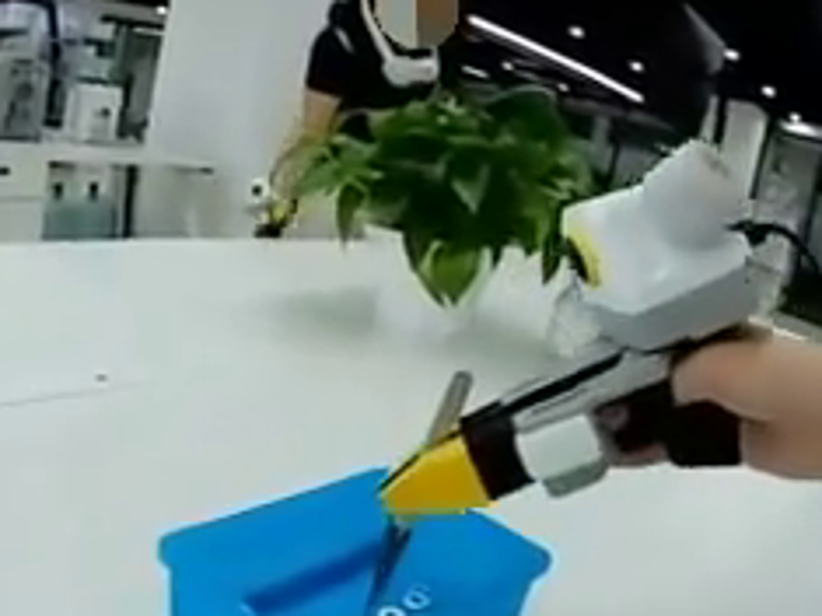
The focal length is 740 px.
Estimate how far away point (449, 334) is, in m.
0.983
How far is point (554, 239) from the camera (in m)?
0.874
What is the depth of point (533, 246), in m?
0.867
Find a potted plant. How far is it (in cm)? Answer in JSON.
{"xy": [473, 180], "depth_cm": 79.0}
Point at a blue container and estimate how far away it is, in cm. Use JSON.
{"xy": [264, 582], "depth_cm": 36.9}
